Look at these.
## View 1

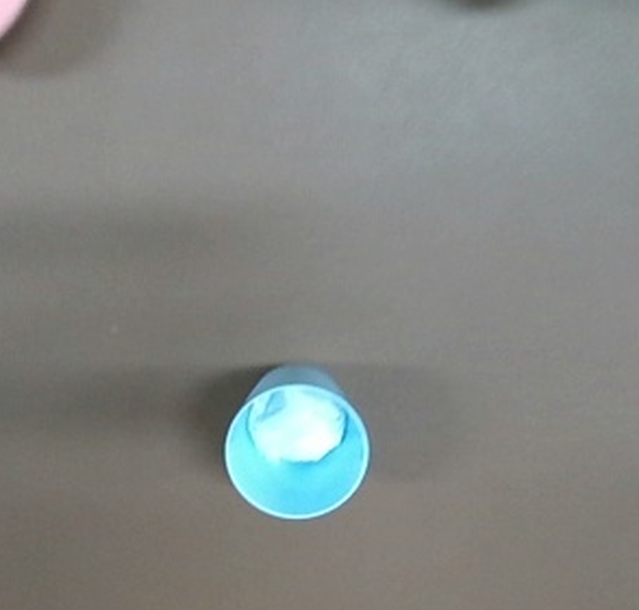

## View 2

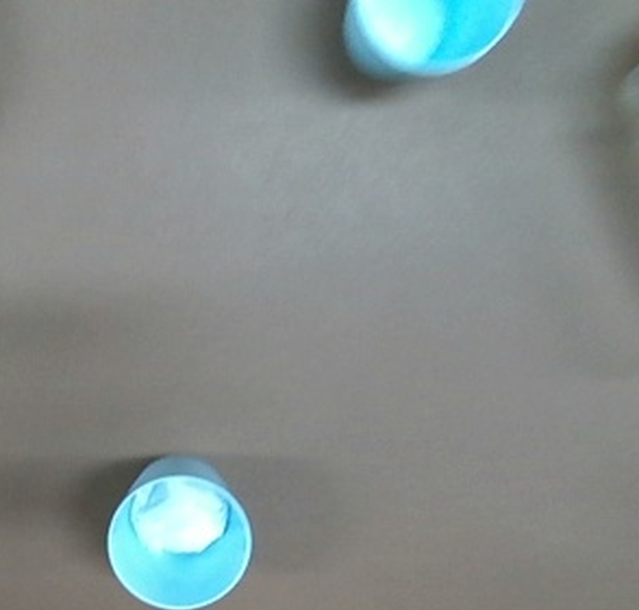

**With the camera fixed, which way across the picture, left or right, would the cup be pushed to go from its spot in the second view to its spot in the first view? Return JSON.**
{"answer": "right"}

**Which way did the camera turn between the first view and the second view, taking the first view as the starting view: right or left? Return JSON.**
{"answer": "right"}

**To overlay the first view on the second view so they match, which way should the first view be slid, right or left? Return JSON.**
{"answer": "left"}

